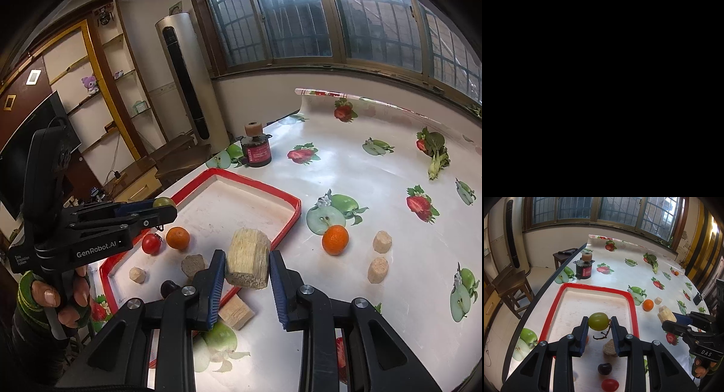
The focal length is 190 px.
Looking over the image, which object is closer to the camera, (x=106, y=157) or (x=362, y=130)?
(x=362, y=130)

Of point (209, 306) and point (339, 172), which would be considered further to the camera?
point (339, 172)

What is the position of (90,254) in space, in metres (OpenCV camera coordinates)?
(-0.108, 0.033, 0.091)

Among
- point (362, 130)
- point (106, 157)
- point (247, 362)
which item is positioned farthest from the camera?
point (106, 157)

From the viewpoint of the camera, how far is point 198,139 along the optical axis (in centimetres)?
196.2

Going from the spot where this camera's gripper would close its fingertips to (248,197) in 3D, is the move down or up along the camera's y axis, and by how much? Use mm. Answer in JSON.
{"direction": "up", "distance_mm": 54}

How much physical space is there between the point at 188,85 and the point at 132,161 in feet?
3.452

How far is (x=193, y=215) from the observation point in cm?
31.9

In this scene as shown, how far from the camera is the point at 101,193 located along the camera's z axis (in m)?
1.422

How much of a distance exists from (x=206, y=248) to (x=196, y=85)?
72.20 inches

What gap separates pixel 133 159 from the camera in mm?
1794

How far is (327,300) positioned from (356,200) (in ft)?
0.808

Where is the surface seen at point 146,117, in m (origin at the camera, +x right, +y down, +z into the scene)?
(-1.086, -0.984, 1.633)

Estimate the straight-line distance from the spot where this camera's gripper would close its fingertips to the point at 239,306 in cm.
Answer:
7.7

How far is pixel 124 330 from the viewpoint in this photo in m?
0.049

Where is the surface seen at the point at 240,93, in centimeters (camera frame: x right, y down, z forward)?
(-5.9, -118.3, 165.5)

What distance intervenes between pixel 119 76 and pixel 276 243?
6.741 feet

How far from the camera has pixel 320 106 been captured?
19.42 inches

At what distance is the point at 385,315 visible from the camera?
0.137 metres

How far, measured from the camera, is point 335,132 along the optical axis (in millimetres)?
425

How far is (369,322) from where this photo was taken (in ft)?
0.167

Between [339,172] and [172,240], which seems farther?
[339,172]

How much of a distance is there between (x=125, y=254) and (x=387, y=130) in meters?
0.688

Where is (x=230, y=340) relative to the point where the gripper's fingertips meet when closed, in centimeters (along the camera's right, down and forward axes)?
(-1.9, 11.1, 3.9)

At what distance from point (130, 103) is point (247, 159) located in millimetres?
1922

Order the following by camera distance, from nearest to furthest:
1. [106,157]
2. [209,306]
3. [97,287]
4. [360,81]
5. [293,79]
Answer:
[209,306], [97,287], [360,81], [293,79], [106,157]

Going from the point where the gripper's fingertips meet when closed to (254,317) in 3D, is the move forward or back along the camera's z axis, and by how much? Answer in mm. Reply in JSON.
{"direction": "forward", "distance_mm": 54}
